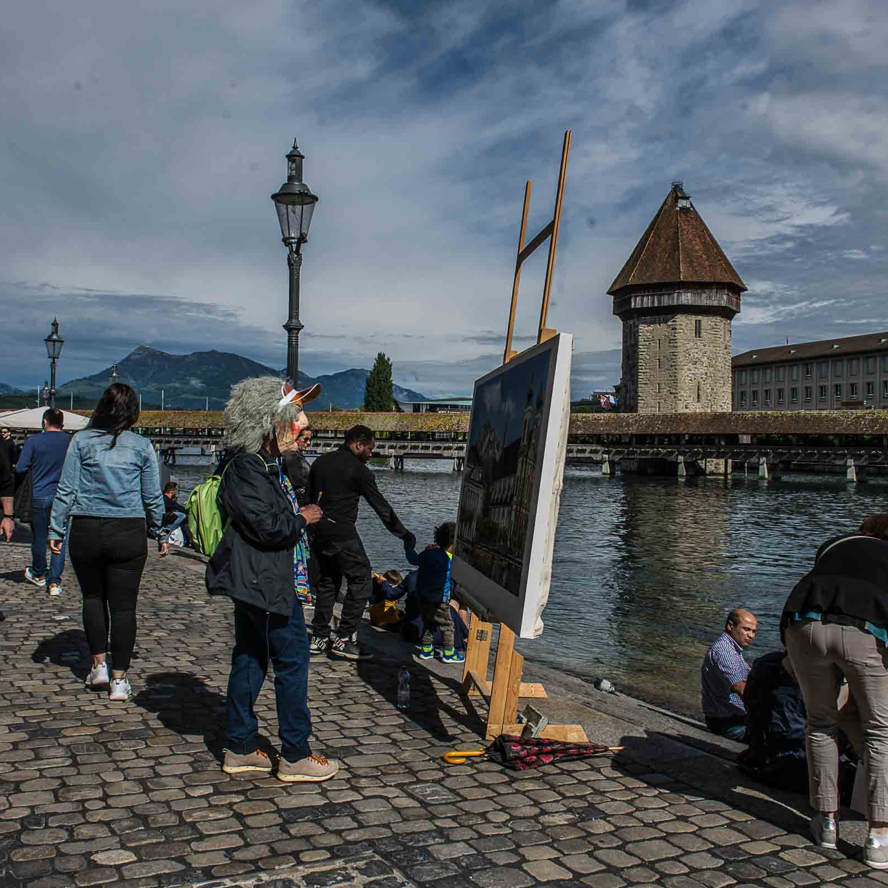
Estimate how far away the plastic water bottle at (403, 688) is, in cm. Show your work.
Endpoints: (405, 667), (402, 710)
Physical size ≈ 25.0 cm
Apparent size = √((405 − 402)² + (710 − 667)²) = 43 px
Focal length ≈ 970 px
Distance = focal length × physical size ÷ apparent size = 970 × 25.0 ÷ 43 = 564.0 cm
